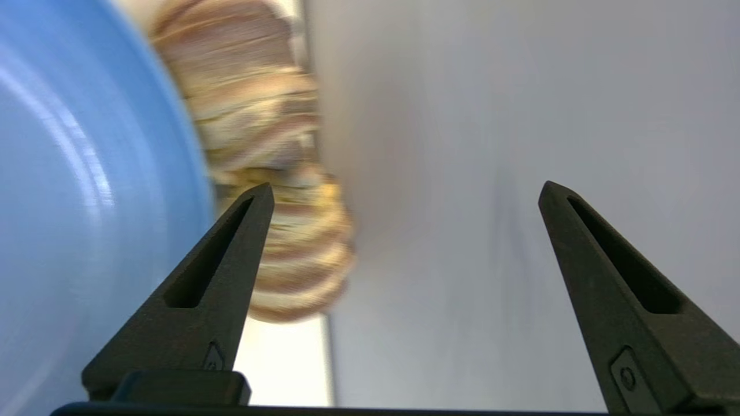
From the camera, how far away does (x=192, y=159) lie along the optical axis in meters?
0.16

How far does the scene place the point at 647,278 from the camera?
91mm

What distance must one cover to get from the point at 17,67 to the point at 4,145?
0.03m

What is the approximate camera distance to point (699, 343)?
0.247 feet

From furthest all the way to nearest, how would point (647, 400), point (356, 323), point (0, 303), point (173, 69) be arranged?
point (356, 323) > point (173, 69) > point (0, 303) > point (647, 400)

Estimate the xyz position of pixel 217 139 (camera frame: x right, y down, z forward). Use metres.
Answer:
(-0.070, -0.033, 0.171)

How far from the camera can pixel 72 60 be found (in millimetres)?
134

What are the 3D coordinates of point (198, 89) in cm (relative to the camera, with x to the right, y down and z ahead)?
(-7.7, -5.4, 16.5)

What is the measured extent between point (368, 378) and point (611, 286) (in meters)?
0.22

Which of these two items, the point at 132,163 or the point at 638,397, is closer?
the point at 638,397

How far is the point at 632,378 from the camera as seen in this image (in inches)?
3.27

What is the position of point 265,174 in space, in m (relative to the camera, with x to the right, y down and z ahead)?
(-0.051, -0.017, 0.179)

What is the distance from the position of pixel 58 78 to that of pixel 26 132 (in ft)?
0.07

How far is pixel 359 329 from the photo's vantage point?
0.27 meters

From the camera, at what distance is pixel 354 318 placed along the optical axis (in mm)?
267

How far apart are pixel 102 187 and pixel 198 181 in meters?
0.03

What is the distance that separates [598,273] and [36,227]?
0.18 meters

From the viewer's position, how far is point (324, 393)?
26.8 cm

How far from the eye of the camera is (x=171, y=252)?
0.16 m

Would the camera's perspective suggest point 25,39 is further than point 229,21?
No

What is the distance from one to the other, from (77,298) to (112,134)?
64 millimetres

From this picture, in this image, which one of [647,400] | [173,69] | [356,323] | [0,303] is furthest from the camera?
[356,323]

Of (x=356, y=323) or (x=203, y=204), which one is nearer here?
(x=203, y=204)
